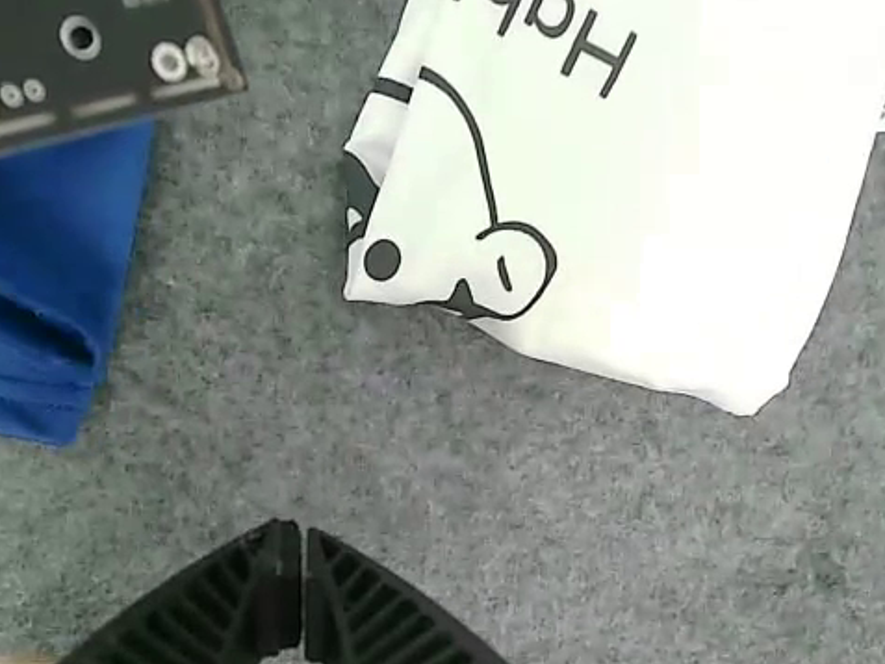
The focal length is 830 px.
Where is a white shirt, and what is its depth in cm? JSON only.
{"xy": [678, 171], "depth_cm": 23.8}
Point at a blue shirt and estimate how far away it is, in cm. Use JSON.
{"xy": [8, 318], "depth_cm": 21.7}
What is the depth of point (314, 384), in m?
0.254
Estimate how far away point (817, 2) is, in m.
0.237
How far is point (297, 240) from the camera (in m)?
0.245
